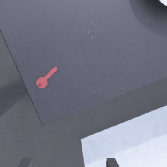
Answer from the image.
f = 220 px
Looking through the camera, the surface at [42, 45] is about 41 cm away.
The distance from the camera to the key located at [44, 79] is 42 cm.
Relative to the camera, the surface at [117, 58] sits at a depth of 43 cm.
